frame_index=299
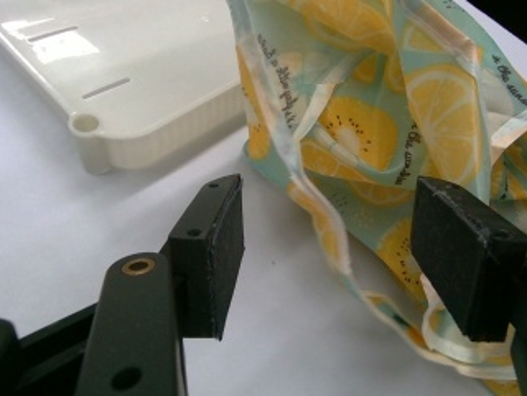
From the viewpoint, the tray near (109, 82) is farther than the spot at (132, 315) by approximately 21 cm.
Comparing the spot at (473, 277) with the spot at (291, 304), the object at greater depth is the spot at (291, 304).
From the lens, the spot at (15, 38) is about 27 cm away.
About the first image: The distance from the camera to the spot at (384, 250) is 21 cm.
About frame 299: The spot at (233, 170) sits 25 cm from the camera.
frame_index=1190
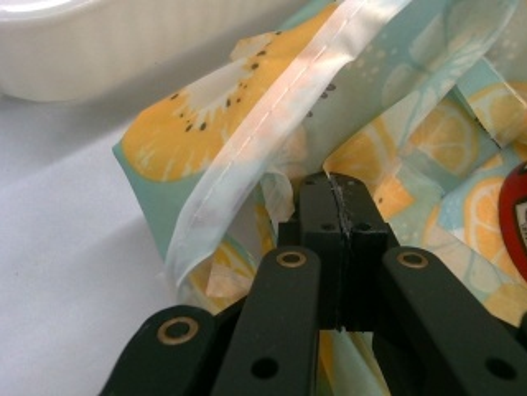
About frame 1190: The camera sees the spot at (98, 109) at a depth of 11 cm.
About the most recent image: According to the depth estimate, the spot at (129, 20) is 9 cm from the camera.
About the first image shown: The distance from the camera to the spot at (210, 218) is 8 cm.
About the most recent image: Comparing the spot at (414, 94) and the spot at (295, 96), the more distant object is the spot at (414, 94).
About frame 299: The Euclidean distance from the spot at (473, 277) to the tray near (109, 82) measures 27 cm.
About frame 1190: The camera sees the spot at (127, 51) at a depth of 10 cm.
